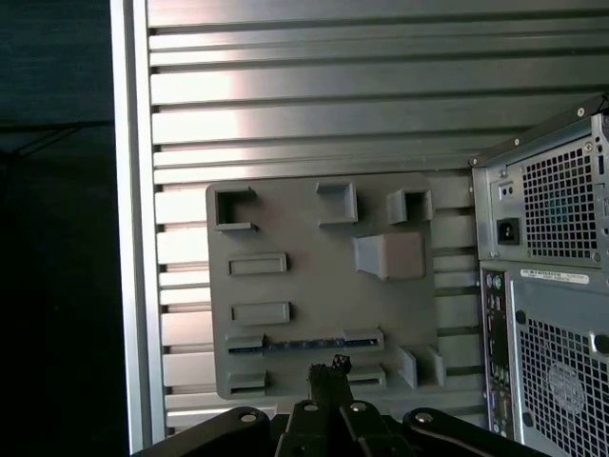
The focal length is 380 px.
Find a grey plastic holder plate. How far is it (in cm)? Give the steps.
Location: (295, 305)
Endpoints: (212, 293), (433, 282)
Size in the image = √((433 - 212)² + (293 - 282)²) = 221 px
True size ≈ 21.6 cm
Depth = focal length · true size / size in the image = 380 · 21.6 / 221 = 37.1 cm
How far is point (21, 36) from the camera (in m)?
1.24
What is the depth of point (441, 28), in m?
0.38
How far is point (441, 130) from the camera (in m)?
0.38
